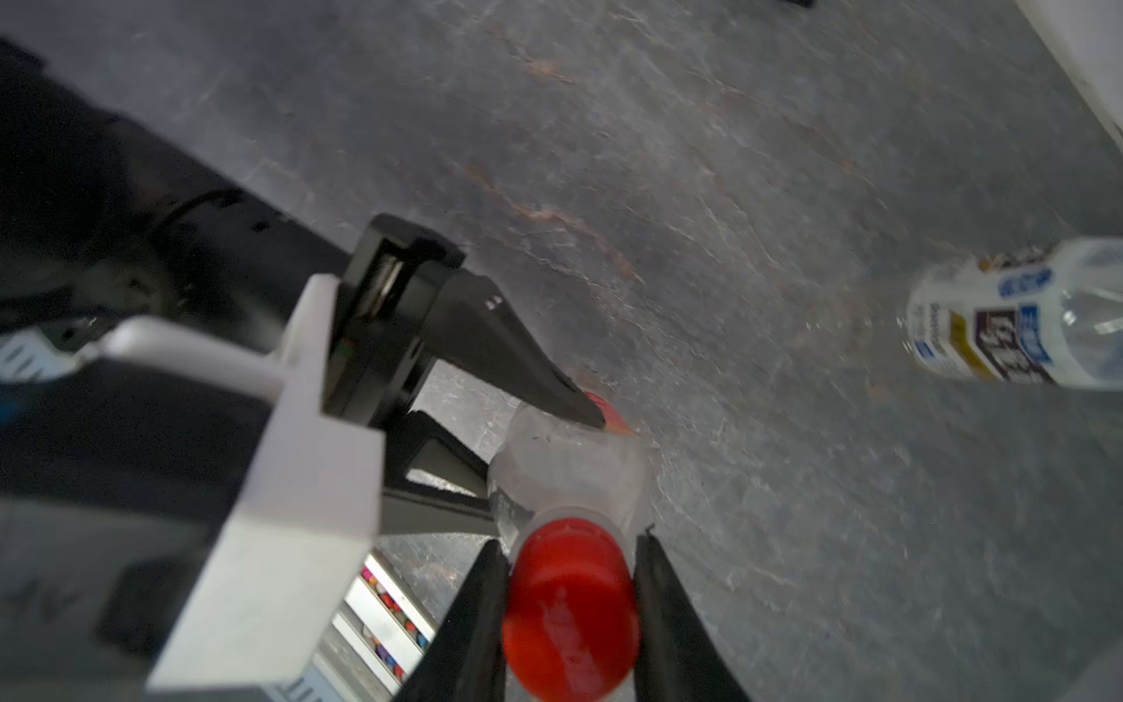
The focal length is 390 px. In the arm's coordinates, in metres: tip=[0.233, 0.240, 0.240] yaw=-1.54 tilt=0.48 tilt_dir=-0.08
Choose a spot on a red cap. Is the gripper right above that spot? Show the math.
Red cap: at (567, 606)
Going straight down, the gripper lands at: (551, 411)
Error right in the picture ≈ -0.002 m
Error up in the picture ≈ 0.004 m
Picture right, in the arm's axes = (cos(yaw), sin(yaw)) = (cos(-1.54), sin(-1.54)) = (0.031, -1.000)
Picture up, in the arm's axes = (-sin(yaw), cos(yaw)) = (1.000, 0.031)
Move = error right × picture right + error up × picture up = -0.002 × (0.031, -1.000) + 0.004 × (1.000, 0.031) = (0.004, 0.002) m
Goal = tip + move = (0.233, 0.240) + (0.004, 0.002) = (0.237, 0.242) m
Distance to move = √(0.004² + 0.002²) = 0.004 m
Lined up (within 0.02 m)? 0.004 < 0.02, so yes
